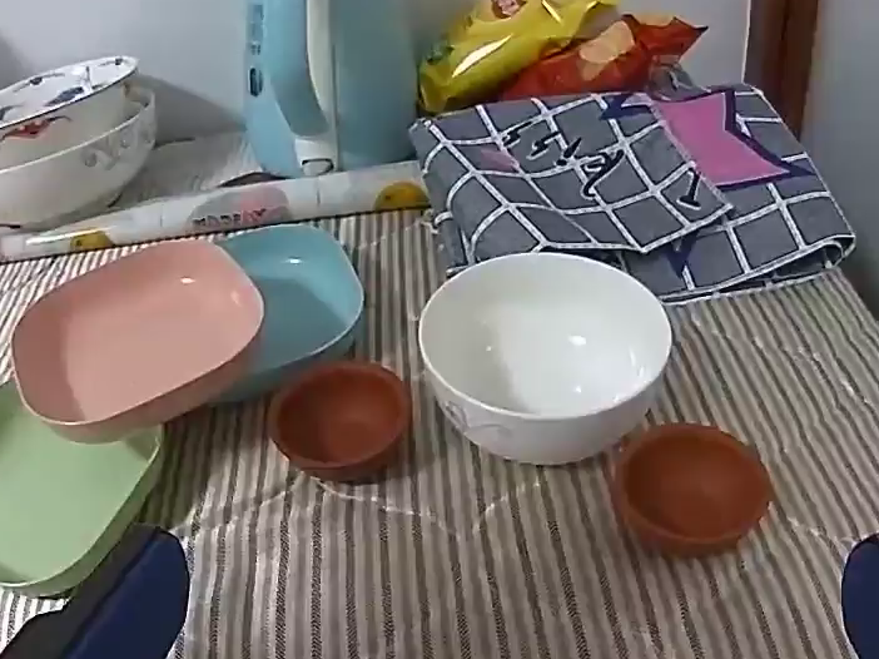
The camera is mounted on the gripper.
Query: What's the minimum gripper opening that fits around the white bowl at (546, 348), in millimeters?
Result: 119 mm
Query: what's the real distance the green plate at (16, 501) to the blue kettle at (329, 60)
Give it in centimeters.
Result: 36.7 cm
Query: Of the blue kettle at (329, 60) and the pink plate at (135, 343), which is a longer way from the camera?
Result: the blue kettle
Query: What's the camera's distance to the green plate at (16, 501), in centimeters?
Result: 35.0 cm
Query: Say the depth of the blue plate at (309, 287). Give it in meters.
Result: 0.483 m
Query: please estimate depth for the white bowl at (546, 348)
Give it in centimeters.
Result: 41.5 cm
